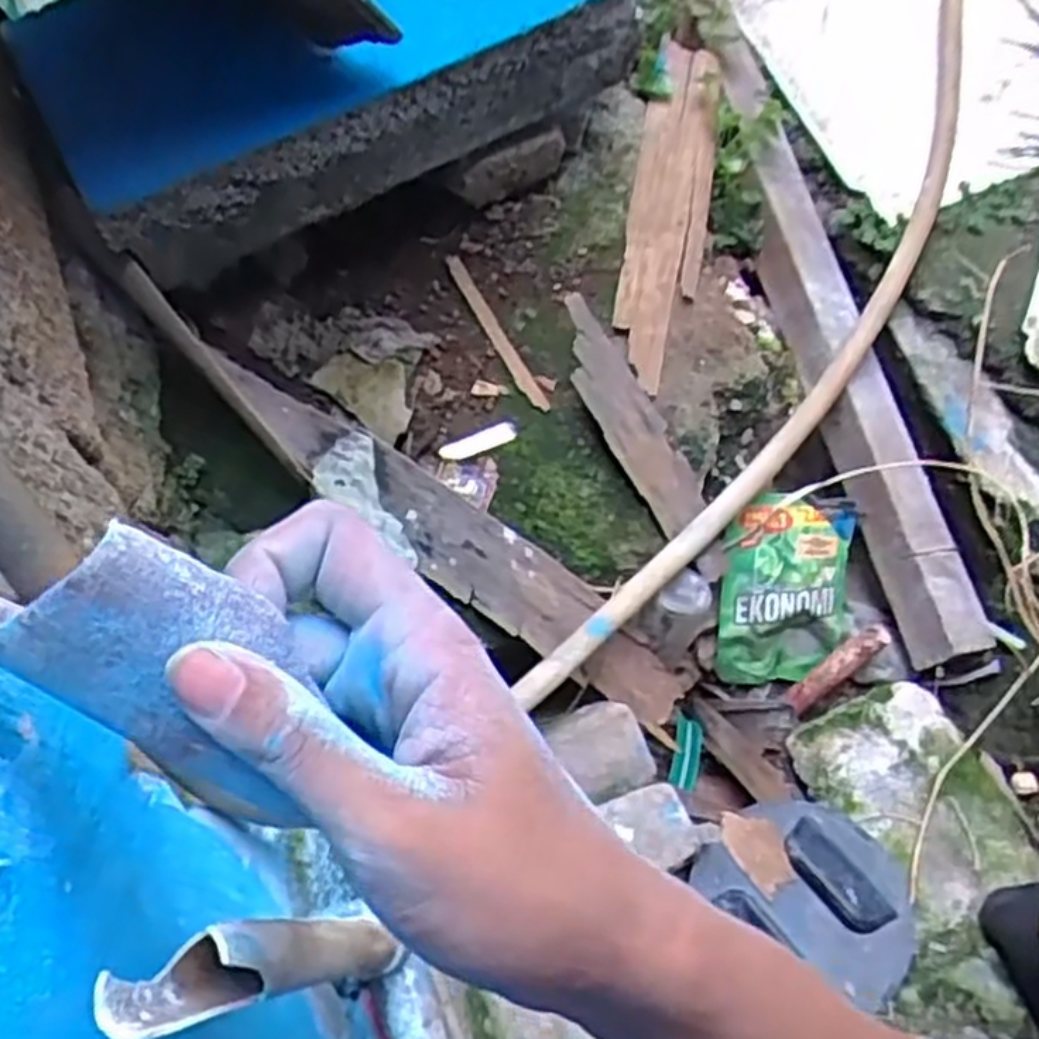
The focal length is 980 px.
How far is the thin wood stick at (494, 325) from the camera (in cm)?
76.0
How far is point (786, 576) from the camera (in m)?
0.739
